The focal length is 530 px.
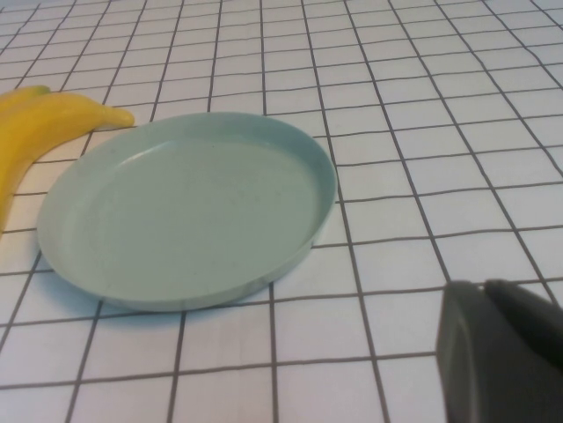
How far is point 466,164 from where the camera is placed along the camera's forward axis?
0.373m

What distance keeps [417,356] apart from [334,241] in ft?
0.296

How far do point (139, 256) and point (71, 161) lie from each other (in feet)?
0.440

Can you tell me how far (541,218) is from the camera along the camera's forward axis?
1.071 ft

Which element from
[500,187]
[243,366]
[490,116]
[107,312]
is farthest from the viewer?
[490,116]

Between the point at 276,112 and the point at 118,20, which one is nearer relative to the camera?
the point at 276,112

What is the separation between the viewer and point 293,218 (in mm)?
343

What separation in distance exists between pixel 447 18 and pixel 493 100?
0.167m

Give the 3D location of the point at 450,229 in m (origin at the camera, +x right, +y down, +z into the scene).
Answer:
(0.104, 0.004, 0.327)

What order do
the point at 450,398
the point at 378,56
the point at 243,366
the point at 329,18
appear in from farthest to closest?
1. the point at 329,18
2. the point at 378,56
3. the point at 243,366
4. the point at 450,398

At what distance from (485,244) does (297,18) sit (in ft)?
1.227

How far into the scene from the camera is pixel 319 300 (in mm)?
294

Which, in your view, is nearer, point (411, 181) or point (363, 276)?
point (363, 276)

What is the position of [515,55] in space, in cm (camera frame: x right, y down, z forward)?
(21.1, -15.1, 48.3)

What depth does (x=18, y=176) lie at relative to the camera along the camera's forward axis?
395mm

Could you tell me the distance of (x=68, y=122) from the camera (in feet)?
1.399

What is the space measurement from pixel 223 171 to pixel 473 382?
324 millimetres

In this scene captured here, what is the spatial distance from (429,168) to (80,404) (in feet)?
0.859

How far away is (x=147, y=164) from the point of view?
0.401 metres

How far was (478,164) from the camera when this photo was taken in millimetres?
372

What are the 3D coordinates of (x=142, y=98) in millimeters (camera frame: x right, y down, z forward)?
(-124, -112, 483)

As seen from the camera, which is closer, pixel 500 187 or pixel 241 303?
pixel 241 303

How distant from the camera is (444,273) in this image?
0.301 meters
